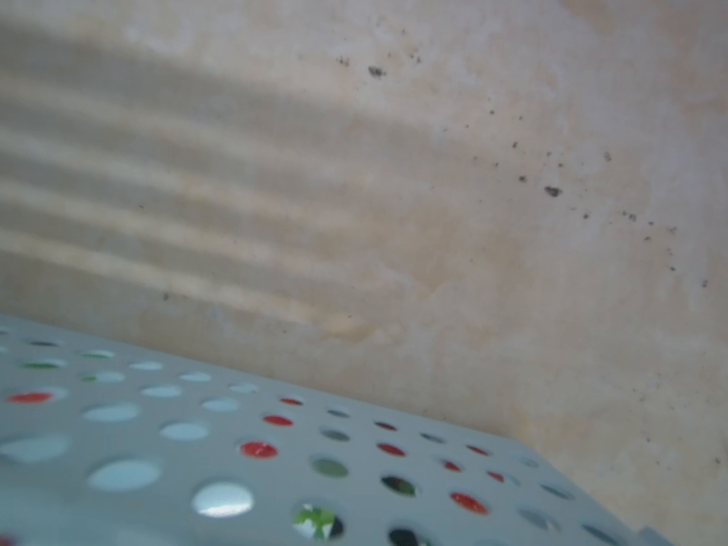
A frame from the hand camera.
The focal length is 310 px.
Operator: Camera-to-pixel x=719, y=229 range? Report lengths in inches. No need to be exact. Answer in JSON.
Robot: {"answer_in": 4}
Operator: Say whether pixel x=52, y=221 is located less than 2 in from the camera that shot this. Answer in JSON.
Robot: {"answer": false}
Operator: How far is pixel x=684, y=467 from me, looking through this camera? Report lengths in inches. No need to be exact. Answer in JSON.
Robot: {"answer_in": 4}
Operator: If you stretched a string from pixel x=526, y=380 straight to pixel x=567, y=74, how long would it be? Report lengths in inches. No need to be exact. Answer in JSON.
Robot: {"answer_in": 4}
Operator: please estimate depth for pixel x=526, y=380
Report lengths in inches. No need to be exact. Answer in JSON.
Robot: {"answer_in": 4}
